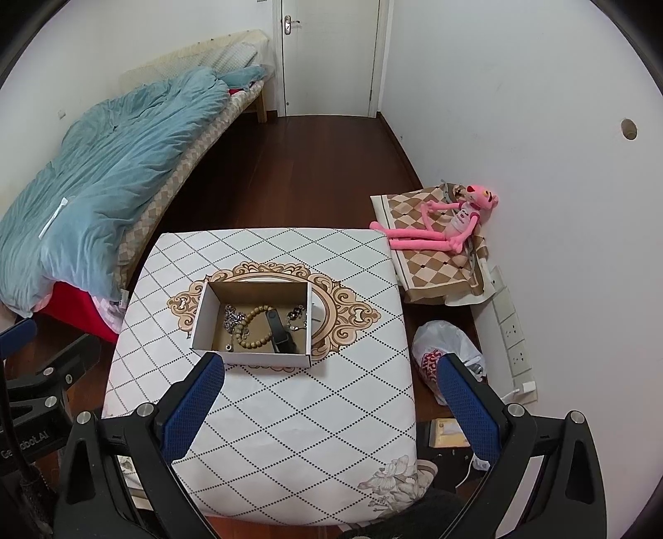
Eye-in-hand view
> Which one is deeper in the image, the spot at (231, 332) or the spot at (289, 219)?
The spot at (289, 219), it's more distant.
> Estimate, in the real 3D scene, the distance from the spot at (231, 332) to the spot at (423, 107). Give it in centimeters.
About 144.3 centimeters apart.
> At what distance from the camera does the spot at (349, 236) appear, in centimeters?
That's 55.6 centimeters.
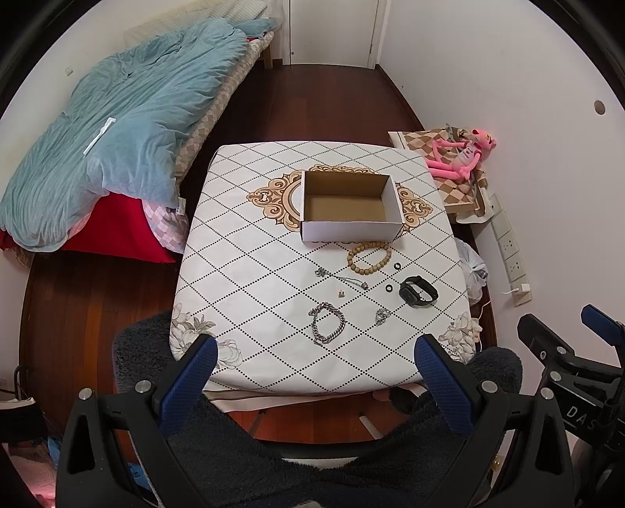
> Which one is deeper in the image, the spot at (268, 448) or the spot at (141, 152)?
The spot at (141, 152), it's more distant.
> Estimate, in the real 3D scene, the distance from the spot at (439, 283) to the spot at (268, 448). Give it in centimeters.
About 43.6 centimeters apart.
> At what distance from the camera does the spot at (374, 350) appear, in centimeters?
That's 37.7 centimeters.
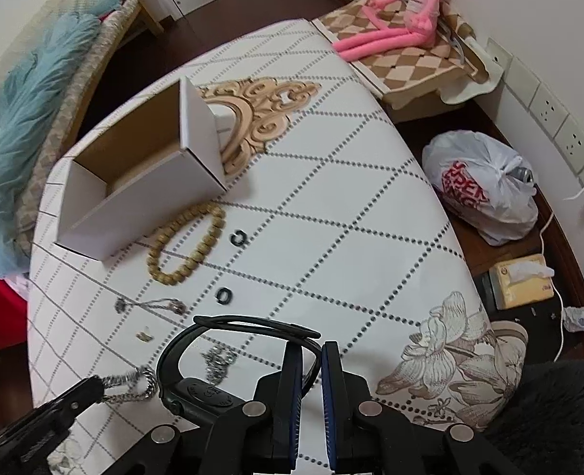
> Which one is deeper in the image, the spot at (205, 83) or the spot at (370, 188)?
The spot at (205, 83), it's more distant.
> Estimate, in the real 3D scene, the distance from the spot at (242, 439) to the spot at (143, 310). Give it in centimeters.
About 23.3 centimeters apart.
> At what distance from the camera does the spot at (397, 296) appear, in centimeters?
That's 19.4 centimeters.
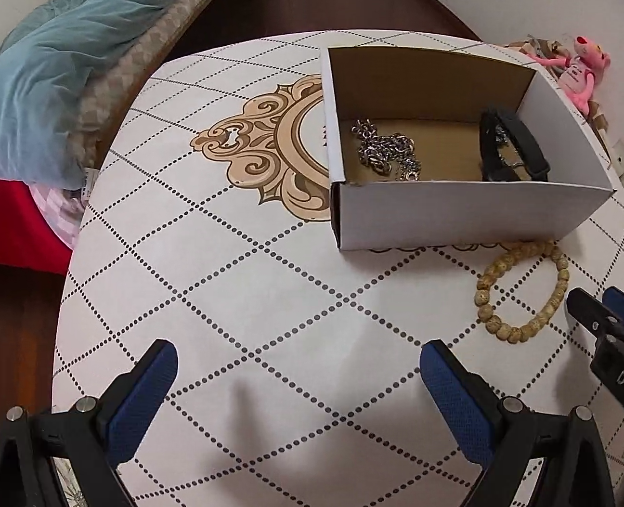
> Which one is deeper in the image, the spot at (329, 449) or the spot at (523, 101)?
The spot at (523, 101), it's more distant.
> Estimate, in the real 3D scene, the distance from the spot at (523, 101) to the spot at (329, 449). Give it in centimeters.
About 29.7 centimeters apart.
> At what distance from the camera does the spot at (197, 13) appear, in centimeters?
That's 63.9 centimeters.
